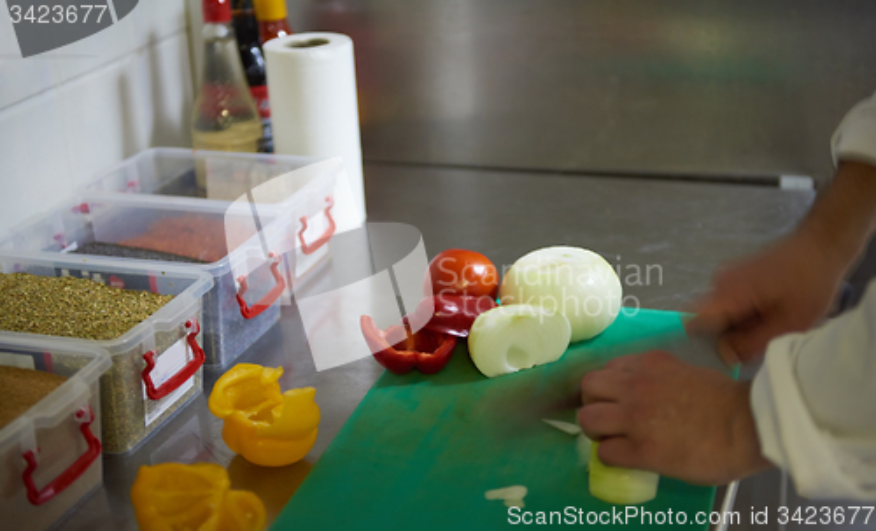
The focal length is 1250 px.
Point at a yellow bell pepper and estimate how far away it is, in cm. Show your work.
Pixel: (265, 416)
Endpoints: (219, 379), (309, 451)
Size in pixels = √((309 - 219)² + (451 - 379)²) = 115 px
True size ≈ 8.6 cm
Distance = focal length × true size / size in pixels = 1250 × 8.6 / 115 = 93.5 cm
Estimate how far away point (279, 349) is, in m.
1.105
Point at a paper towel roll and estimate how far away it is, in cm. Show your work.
Pixel: (319, 109)
Endpoints: (296, 34), (354, 226)
Size in pixels = √((354 - 296)² + (226 - 34)²) = 201 px
True size ≈ 20.4 cm
Distance = focal length × true size / size in pixels = 1250 × 20.4 / 201 = 126.9 cm
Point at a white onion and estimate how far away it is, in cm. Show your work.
Pixel: (566, 288)
Endpoints: (508, 270), (619, 304)
Size in pixels = √((619 - 508)² + (304 - 270)²) = 116 px
True size ≈ 10.0 cm
Distance = focal length × true size / size in pixels = 1250 × 10.0 / 116 = 107.8 cm
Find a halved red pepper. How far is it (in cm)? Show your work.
Pixel: (409, 347)
Endpoints: (365, 337), (452, 354)
Size in pixels = √((452 - 365)² + (354 - 337)²) = 89 px
True size ≈ 7.5 cm
Distance = focal length × true size / size in pixels = 1250 × 7.5 / 89 = 105.3 cm
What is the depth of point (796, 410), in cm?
77.4
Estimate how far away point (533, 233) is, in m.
1.326
